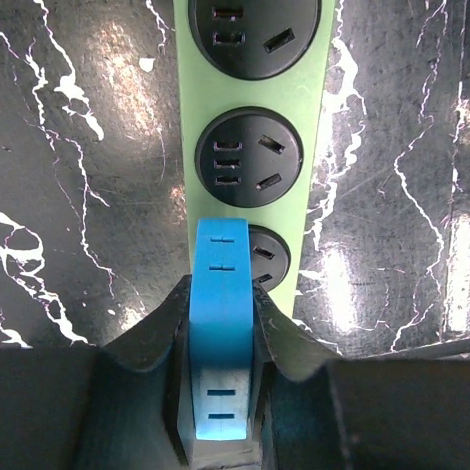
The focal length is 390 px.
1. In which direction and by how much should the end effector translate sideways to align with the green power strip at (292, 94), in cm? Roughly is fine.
right by 2
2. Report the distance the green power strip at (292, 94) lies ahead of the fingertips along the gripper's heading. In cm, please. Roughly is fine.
3
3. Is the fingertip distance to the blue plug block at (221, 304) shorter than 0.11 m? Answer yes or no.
Yes
